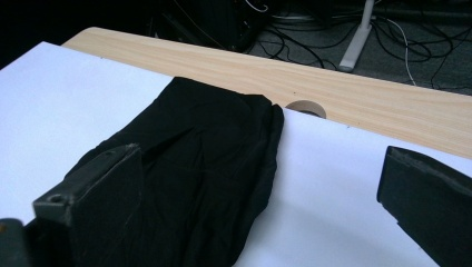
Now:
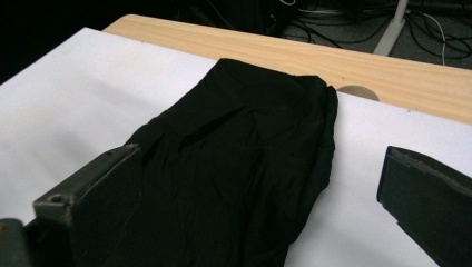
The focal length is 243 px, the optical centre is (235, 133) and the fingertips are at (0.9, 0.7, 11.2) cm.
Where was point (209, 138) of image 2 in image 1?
[157, 161]
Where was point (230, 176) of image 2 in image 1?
[175, 200]
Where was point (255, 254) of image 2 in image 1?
out of view
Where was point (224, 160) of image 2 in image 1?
[170, 184]
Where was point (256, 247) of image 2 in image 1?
out of view
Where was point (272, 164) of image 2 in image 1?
[211, 189]
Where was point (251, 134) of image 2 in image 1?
[197, 155]
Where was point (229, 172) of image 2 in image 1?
[174, 196]
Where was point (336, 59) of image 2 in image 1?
[290, 74]
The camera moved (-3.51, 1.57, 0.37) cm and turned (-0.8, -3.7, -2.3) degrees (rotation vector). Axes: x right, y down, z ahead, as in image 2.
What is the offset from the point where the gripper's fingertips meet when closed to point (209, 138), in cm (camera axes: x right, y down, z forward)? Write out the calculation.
Match in image 1: (157, 161)
Lens distortion: small
Without the rotation = (157, 161) rotated by (0.8, 3.7, 2.3) degrees = (173, 154)
Shift in x = 173 - 209 = -36 px
Pixels from centre = 173 - 235 = -62 px
Depth = (focal length * move right - pixels from centre * move ahead) / shift = (243 * (-3.51) - (-62) * 0.37) / (-36) = (-852.93 - (-22.94)) / (-36) = -829.99 / (-36) = 23.1 cm
Right of the camera = (x - centre x) * depth / focal length = (209 - 235) * 23.1 / 243 = -2.5 cm
Down from the camera = (y - centre y) * depth / focal length = (138 - 133) * 23.1 / 243 = 0.5 cm
Offset = (right, down, depth) - fingertips = (-2.5, 0.5, 23.1) - (0.9, 0.7, 11.2) = (-3.4, -0.2, 11.9) cm
Between the fingers? no
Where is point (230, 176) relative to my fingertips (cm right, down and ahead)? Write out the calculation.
Match in image 1: (175, 200)
Lens distortion: small
Without the rotation = (175, 200) rotated by (0.8, 3.7, 2.3) degrees = (189, 193)
Shift in x = 189 - 230 = -41 px
Pixels from centre = 189 - 235 = -46 px
Depth = (focal length * move right - pixels from centre * move ahead) / shift = (243 * (-3.51) - (-46) * 0.37) / (-41) = (-852.93 - (-17.02)) / (-41) = -835.91 / (-41) = 20.4 cm
Right of the camera = (x - centre x) * depth / focal length = (230 - 235) * 20.4 / 243 = -0.4 cm
Down from the camera = (y - centre y) * depth / focal length = (176 - 133) * 20.4 / 243 = 3.6 cm
Offset = (right, down, depth) - fingertips = (-0.4, 3.6, 20.4) - (0.9, 0.7, 11.2) = (-1.3, 2.9, 9.2) cm
Between the fingers? no
